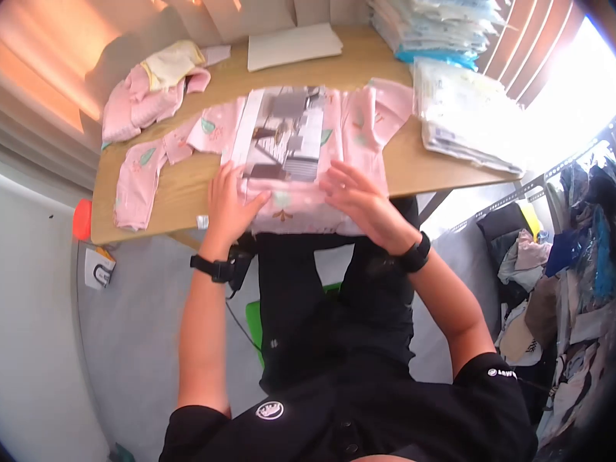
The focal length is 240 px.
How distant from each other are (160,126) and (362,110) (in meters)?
0.525

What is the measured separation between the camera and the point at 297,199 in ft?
1.373

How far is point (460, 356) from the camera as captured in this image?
275 millimetres

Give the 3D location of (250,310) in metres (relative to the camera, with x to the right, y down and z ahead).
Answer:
(-0.179, 0.253, 0.703)

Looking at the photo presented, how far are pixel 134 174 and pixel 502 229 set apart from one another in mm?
1563

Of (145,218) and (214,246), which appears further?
(145,218)

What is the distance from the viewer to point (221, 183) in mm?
405

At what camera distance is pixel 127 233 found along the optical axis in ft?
1.453

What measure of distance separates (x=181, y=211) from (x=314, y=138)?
31.0 cm

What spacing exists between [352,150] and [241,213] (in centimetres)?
23.8

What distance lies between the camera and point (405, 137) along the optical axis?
42.3 centimetres

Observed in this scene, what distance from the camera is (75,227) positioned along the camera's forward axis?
1354 millimetres

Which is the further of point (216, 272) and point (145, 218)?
point (145, 218)

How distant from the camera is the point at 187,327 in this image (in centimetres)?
31.6

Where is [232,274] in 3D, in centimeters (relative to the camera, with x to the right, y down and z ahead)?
(-12.8, 7.5, 38.6)

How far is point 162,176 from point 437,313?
630 millimetres

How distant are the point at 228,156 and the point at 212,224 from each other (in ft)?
0.539

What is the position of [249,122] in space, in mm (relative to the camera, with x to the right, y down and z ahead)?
(-126, -237, 466)

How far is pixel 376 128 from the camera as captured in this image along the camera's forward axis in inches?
17.48

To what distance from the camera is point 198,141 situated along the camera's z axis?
0.462 meters
